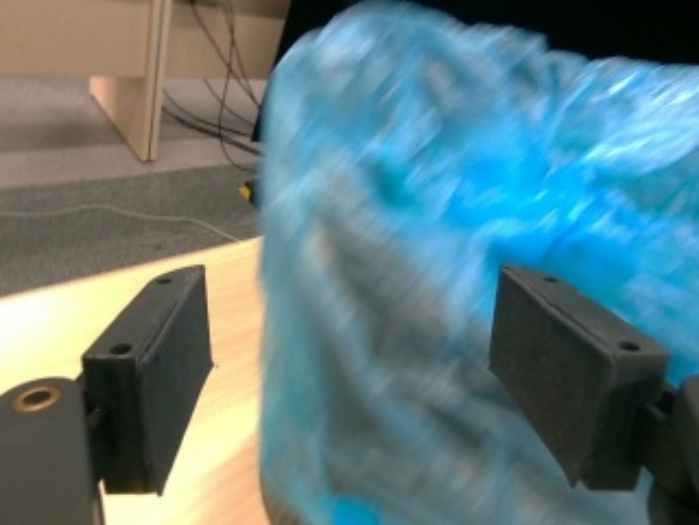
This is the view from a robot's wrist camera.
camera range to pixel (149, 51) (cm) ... 147.6
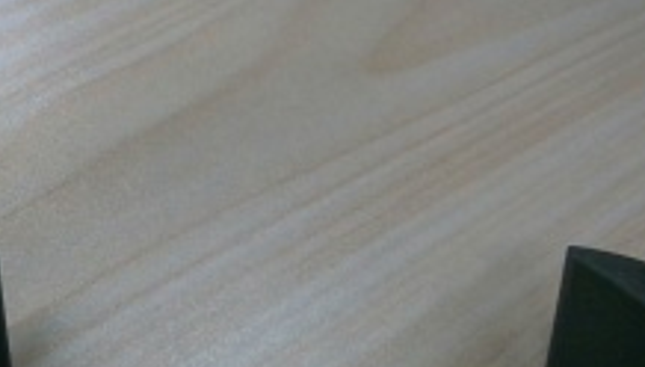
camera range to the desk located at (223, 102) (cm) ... 13.0
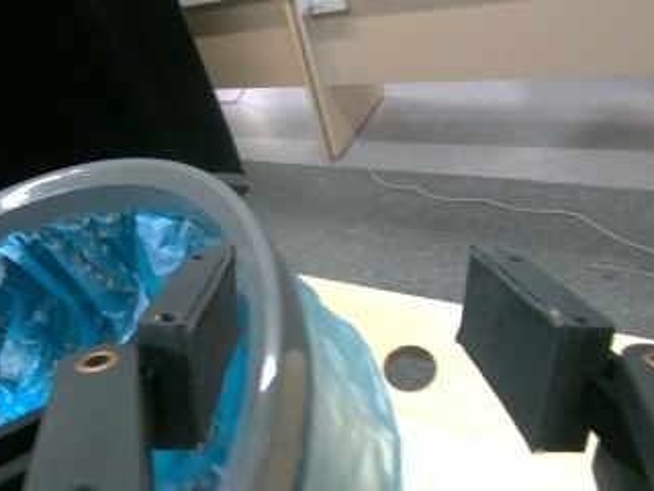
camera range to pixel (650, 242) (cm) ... 123.8
